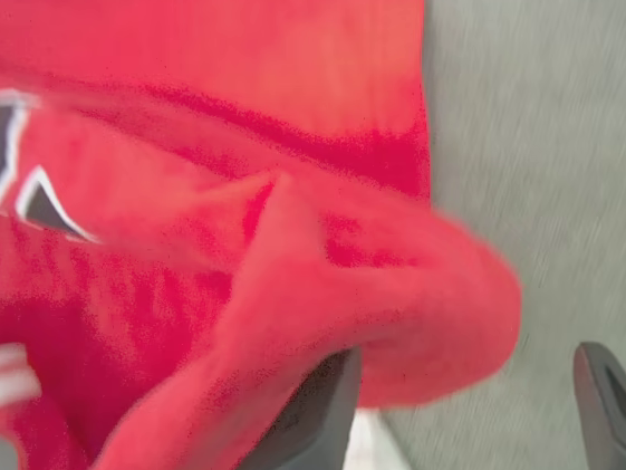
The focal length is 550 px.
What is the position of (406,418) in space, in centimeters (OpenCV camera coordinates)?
(3.1, 6.1, 18.1)

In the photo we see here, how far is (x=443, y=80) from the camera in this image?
17.7 centimetres

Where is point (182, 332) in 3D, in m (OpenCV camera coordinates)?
(-0.041, 0.032, 0.196)

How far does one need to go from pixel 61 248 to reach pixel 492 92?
154 millimetres

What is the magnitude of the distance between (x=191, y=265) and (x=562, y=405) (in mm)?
127

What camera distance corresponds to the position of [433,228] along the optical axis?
161 mm

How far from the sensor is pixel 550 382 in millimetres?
164

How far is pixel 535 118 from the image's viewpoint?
0.17m

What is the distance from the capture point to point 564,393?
0.16 meters

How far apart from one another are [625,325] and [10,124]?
0.20m

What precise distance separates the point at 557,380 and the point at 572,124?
0.270 ft

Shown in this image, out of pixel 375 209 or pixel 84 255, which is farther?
pixel 84 255

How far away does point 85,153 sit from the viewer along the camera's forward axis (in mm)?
188

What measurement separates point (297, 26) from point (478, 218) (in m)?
0.09

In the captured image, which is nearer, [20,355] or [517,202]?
[517,202]

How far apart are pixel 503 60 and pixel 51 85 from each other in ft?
0.49

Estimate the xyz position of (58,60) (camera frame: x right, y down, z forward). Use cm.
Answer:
(-8.4, -5.9, 21.5)

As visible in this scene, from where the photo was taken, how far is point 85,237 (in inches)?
7.78

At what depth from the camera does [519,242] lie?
167mm

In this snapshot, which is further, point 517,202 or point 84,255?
point 84,255

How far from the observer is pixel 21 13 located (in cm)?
22.2
